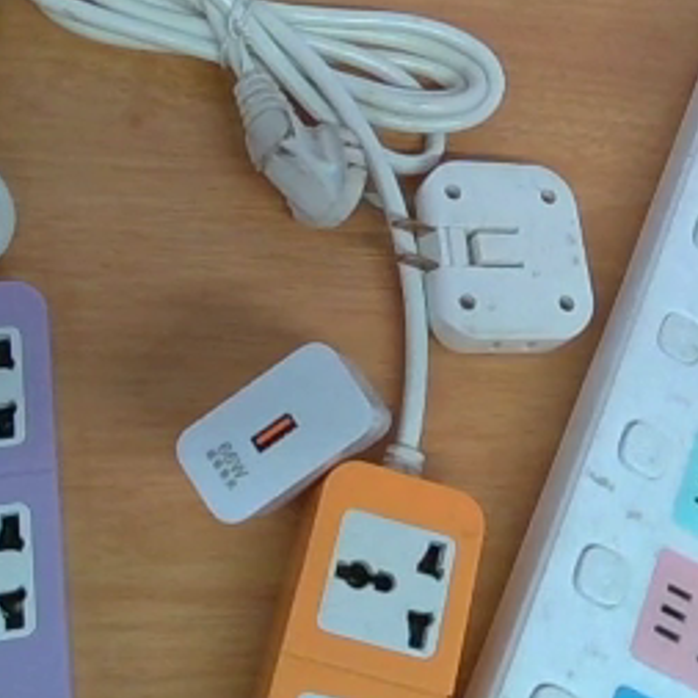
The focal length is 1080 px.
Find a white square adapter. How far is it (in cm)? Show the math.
Pixel: (310, 412)
Edges: (196, 489), (363, 378)
Span in pixels = sqrt((363 - 196)**2 + (489 - 378)**2) = 201 px
Physical span ~ 5.2 cm
Depth = focal length * physical span / span in pixels = 1080 * 5.2 / 201 = 27.9 cm
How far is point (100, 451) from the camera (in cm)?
32.4
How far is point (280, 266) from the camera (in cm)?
36.2
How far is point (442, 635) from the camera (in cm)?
29.6
